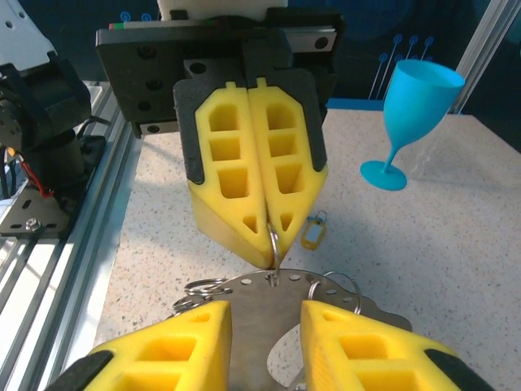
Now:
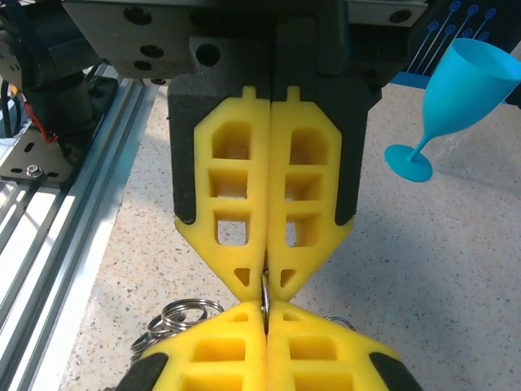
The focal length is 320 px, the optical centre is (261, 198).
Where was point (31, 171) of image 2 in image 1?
[30, 225]
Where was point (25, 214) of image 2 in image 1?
[26, 266]
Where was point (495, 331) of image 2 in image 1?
[492, 315]
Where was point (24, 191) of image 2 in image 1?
[24, 244]
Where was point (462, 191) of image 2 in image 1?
[437, 193]
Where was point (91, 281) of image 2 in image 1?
[96, 320]
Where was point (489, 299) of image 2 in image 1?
[481, 286]
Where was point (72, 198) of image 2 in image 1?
[71, 245]
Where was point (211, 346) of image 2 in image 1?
on the gripper
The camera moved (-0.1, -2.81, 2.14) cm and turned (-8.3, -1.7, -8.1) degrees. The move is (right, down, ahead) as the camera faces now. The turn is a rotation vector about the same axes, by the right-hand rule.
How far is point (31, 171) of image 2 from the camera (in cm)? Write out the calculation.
Same point in image 1: (30, 225)
Lens distortion: small
Without the rotation = (30, 225) rotated by (8.3, 1.7, 8.1) degrees = (45, 147)
Parallax in y = 147 - 171 = -24 px
Pixels from centre = 147 - 198 = -51 px
Depth = (focal length * move down - pixels from centre * move ahead) / parallax = (320 * (-2.81) - (-51) * 2.14) / (-24) = (-899.2 - (-109.14)) / (-24) = -790.06 / (-24) = 32.9 cm
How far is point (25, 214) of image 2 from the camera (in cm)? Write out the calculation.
Same point in image 1: (26, 266)
Lens distortion: small
Without the rotation = (26, 266) rotated by (8.3, 1.7, 8.1) degrees = (39, 186)
Parallax in y = 186 - 214 = -28 px
Pixels from centre = 186 - 198 = -12 px
Depth = (focal length * move down - pixels from centre * move ahead) / parallax = (320 * (-2.81) - (-12) * 2.14) / (-28) = (-899.2 - (-25.68)) / (-28) = -873.52 / (-28) = 31.2 cm
